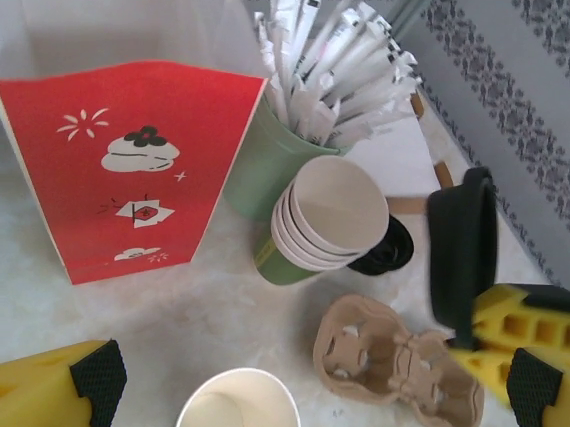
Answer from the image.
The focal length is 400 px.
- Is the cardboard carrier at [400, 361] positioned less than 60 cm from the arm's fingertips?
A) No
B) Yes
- B
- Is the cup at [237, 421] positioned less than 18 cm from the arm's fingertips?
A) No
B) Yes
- A
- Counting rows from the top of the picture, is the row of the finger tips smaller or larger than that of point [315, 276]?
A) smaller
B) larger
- B
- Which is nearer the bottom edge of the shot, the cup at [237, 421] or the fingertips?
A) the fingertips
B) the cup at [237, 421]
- B
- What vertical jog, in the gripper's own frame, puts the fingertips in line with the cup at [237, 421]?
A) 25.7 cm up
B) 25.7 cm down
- B
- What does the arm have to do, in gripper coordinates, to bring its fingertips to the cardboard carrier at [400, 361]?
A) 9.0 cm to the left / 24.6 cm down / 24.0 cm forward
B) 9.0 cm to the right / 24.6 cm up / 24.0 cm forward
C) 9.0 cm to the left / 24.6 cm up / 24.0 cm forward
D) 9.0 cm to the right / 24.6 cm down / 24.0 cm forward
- D
